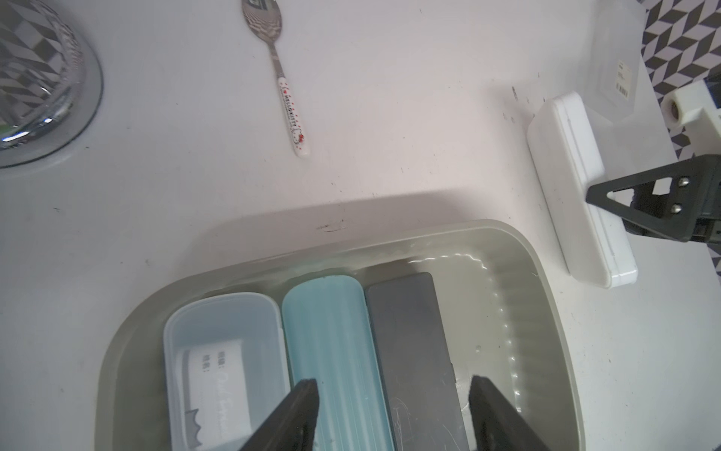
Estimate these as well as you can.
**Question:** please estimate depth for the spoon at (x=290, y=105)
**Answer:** That's 27.0 cm.

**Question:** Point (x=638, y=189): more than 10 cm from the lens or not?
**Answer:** yes

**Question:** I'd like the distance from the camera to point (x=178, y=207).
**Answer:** 23.8 cm.

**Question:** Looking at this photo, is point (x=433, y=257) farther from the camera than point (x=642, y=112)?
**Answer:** no

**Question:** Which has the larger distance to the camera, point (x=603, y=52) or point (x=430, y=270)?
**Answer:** Point (x=603, y=52), I'd say.

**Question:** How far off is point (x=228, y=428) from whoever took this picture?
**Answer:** Maybe 18.2 cm.

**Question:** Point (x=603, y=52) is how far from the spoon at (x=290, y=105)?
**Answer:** The distance is about 52.2 cm.

